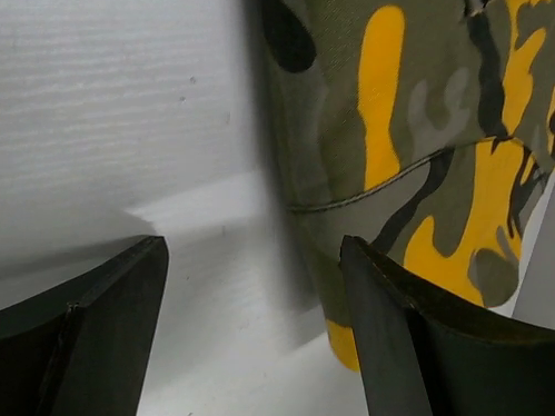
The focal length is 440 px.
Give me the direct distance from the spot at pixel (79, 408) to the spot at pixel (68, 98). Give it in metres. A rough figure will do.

That's roughly 0.08 m.

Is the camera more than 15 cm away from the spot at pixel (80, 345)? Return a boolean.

false

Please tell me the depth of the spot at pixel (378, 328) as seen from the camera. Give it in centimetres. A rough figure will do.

The depth is 10 cm.

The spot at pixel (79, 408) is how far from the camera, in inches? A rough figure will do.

About 3 in from the camera.

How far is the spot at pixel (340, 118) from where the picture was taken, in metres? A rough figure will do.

It's 0.14 m away.

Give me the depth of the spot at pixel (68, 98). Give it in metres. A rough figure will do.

Roughly 0.11 m from the viewpoint.

